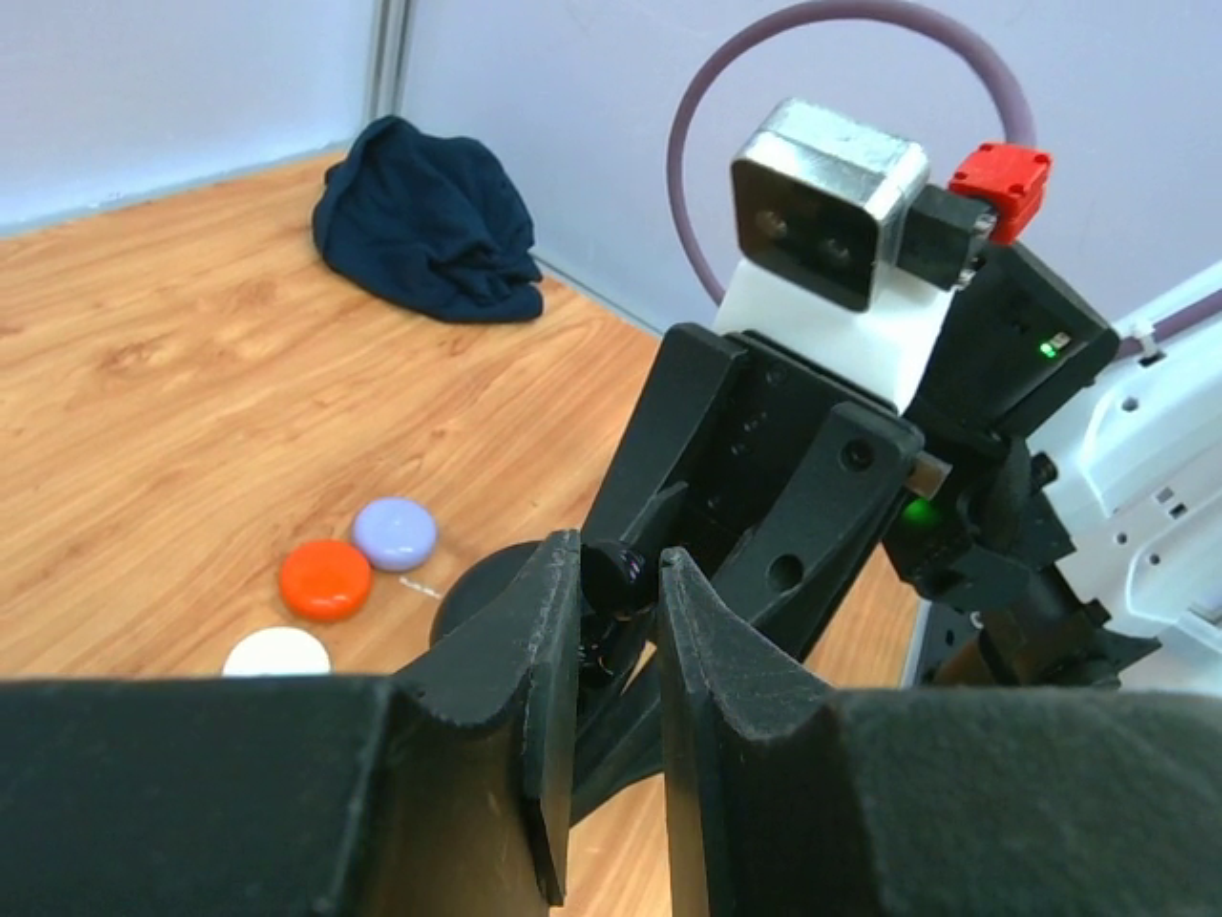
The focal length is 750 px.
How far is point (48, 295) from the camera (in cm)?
50.6
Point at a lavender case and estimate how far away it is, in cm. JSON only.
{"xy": [396, 532], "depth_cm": 44.2}
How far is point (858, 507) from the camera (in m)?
0.176
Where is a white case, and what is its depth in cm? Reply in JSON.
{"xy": [277, 656], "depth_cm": 36.7}
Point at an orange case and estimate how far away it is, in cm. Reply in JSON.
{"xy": [325, 577], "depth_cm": 40.7}
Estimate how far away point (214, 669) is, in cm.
36.9
